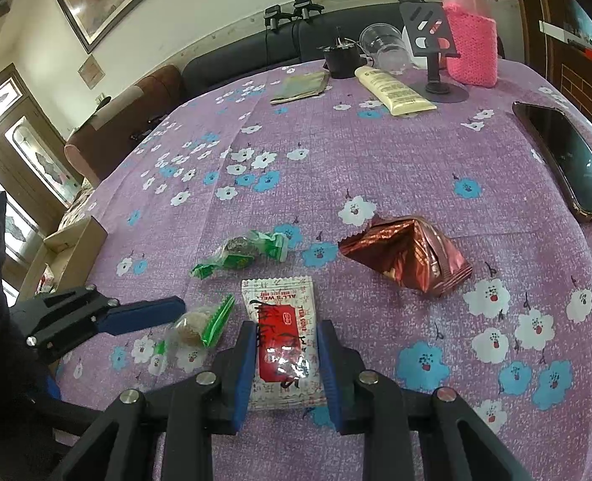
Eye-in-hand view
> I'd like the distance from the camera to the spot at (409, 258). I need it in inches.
4.2 inches.
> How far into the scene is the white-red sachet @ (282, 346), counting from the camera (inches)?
4.4 inches.
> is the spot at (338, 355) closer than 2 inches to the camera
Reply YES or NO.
NO.
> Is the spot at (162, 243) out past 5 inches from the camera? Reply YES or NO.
YES.
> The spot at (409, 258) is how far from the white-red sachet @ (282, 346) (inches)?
2.8 inches.
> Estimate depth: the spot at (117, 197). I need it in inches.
13.8 inches.
